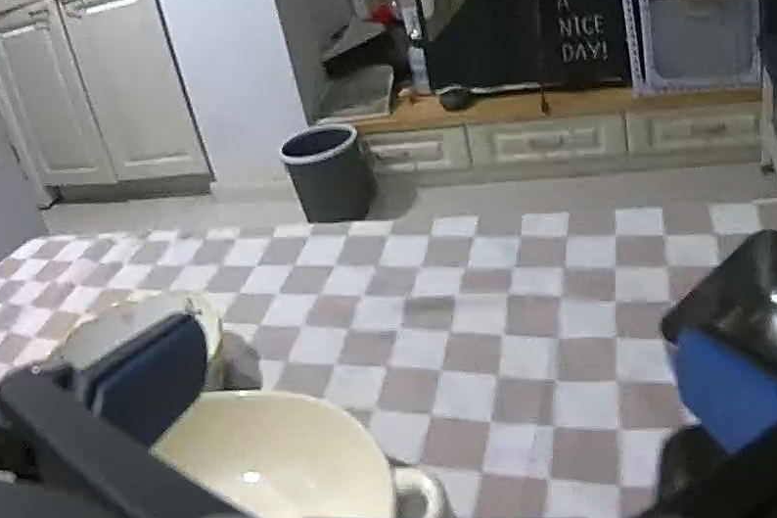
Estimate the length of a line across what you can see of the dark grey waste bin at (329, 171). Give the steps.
True size: about 23.4 cm
Edge pixels: (295, 189), (368, 160)
Apparent size = sqrt((368 - 295)^2 + (189 - 160)^2) = 79 px
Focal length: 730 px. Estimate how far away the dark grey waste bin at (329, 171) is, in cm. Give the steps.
Distance = focal length * true size / apparent size = 730 * 23.4 / 79 = 216.2 cm
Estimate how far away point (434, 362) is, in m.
0.466
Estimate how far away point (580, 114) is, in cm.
206.6
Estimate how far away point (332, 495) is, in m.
0.356
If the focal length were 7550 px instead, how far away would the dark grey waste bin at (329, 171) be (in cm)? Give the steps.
Distance = focal length * true size / apparent size = 7550 * 23.4 / 79 = 2236.3 cm
